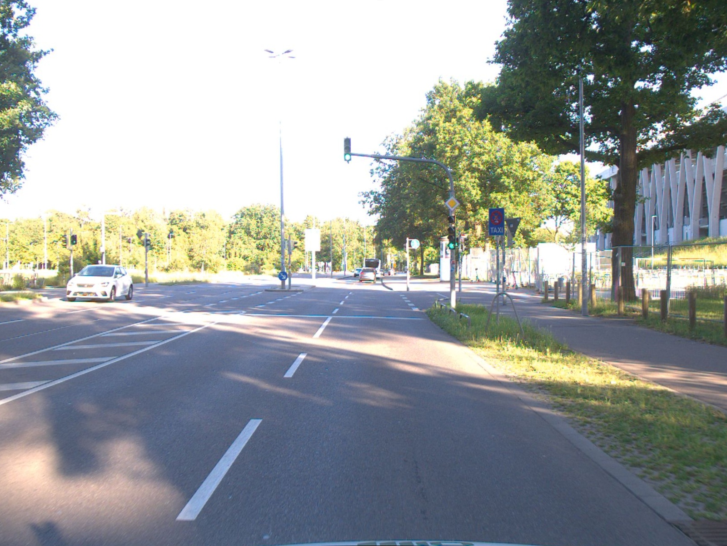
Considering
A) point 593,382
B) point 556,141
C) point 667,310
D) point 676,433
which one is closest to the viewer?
point 676,433

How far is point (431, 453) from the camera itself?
245 inches

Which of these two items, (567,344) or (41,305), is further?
(41,305)

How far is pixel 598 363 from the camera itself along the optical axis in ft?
38.9

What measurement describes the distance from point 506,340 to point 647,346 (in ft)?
8.85

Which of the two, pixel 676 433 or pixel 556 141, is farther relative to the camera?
pixel 556 141

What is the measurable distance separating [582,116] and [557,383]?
1914 cm

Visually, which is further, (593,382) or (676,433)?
(593,382)

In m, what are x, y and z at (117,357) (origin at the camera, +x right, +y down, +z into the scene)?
(-4.12, 1.35, 12.37)

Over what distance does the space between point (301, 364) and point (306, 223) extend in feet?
209

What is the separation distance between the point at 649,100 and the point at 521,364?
15106mm

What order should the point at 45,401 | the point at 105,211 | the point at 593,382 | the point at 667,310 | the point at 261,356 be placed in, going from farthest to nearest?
the point at 105,211 > the point at 667,310 > the point at 261,356 > the point at 593,382 > the point at 45,401

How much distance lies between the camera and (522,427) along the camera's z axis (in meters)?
7.26

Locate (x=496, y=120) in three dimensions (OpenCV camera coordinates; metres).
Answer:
(5.30, -5.78, 29.09)

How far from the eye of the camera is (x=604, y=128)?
26.1 metres

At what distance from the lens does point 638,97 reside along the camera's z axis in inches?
944

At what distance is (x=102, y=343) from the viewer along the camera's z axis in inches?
557

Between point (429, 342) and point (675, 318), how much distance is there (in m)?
6.99

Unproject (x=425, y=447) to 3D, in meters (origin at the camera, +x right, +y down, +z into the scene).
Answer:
(0.54, 1.44, 6.38)

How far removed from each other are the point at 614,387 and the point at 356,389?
330cm

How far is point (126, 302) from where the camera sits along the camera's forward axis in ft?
94.0

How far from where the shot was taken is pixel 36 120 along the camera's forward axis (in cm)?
2870

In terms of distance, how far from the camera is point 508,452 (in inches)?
248
